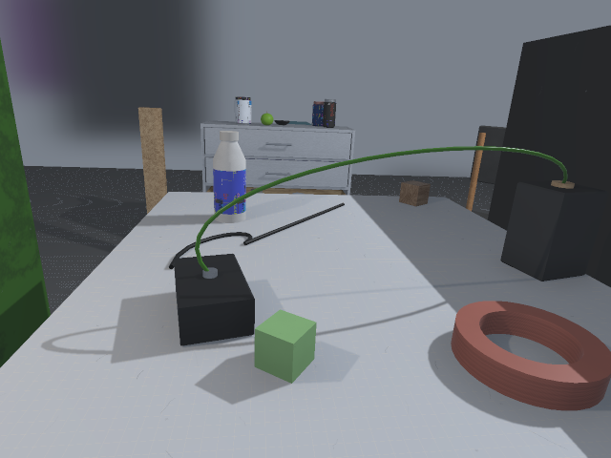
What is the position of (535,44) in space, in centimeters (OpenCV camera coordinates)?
(46.0, -37.0, 78.6)

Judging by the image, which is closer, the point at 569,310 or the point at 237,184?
the point at 569,310

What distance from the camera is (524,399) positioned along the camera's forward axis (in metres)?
0.281

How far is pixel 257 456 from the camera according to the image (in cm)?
23.0

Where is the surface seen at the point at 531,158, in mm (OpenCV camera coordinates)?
(457, -142, 794)

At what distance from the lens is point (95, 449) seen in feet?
0.752

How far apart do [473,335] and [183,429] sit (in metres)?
0.228

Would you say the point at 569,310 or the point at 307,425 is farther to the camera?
the point at 569,310

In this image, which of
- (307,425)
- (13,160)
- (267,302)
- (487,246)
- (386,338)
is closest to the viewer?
(307,425)

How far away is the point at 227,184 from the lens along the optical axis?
623 millimetres

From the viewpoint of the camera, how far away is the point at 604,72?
0.626 meters

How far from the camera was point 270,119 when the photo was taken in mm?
2062

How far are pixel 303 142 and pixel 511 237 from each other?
1.631 metres

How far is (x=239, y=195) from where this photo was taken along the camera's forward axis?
0.636m

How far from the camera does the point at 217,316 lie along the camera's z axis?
0.327m

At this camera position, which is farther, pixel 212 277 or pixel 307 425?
pixel 212 277

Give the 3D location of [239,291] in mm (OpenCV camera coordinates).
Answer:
(-58, 54, 340)

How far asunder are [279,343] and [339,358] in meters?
0.062

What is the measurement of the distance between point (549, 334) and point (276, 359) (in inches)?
9.59

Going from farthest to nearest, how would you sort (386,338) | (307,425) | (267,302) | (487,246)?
(487,246)
(267,302)
(386,338)
(307,425)

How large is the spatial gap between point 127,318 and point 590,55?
0.795 metres

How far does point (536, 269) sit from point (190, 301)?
0.414 m

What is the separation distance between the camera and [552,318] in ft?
1.151
